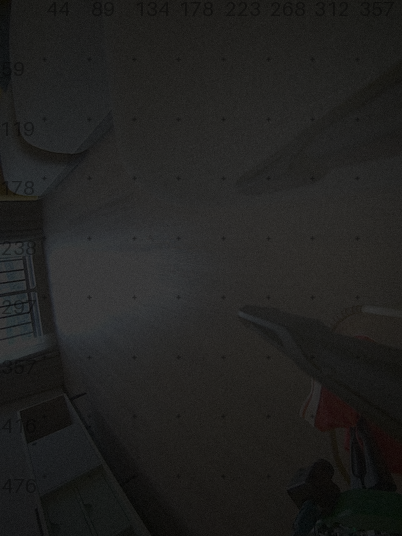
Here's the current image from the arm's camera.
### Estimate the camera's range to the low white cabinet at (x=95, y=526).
119.4 cm

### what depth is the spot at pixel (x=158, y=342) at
113.1 cm

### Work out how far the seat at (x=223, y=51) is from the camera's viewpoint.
19.4 cm

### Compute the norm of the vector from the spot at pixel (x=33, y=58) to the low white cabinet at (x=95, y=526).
176.8 cm

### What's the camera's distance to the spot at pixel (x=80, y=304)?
201.8 cm

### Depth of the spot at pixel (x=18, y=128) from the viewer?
126.7 cm

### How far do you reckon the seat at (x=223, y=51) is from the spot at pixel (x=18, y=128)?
148.4 cm

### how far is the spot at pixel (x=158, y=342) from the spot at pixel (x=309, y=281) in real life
74.5 cm

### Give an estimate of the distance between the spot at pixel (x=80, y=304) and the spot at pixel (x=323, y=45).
213.1 cm

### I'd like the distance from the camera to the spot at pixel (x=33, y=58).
74.6 cm

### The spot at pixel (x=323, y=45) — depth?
14.8 cm

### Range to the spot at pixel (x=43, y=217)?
267.1 cm

